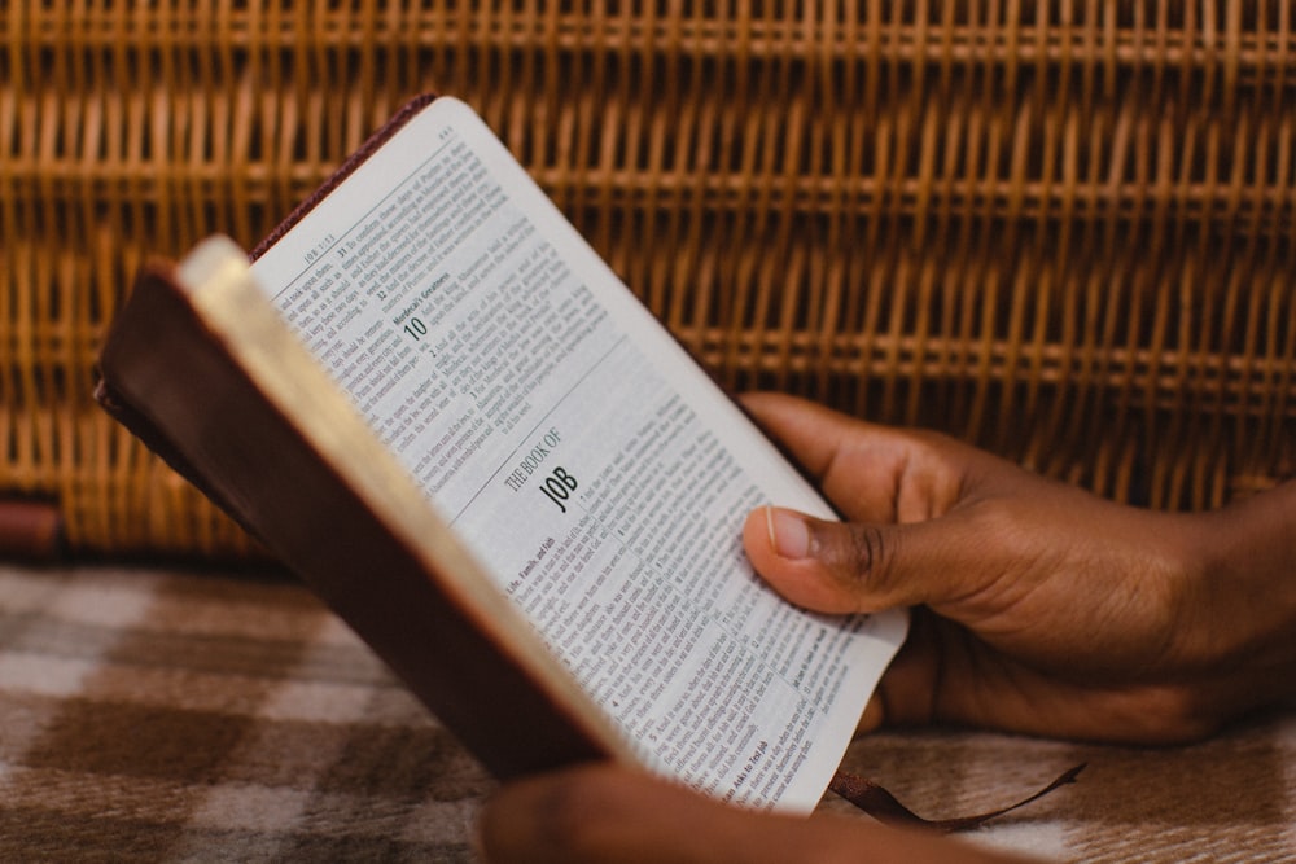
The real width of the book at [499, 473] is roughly 0.114 m.
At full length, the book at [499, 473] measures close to 0.217 m.
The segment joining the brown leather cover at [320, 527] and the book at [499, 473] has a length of 0.107 m.
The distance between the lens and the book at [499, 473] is 0.469 m.
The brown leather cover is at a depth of 0.366 m.
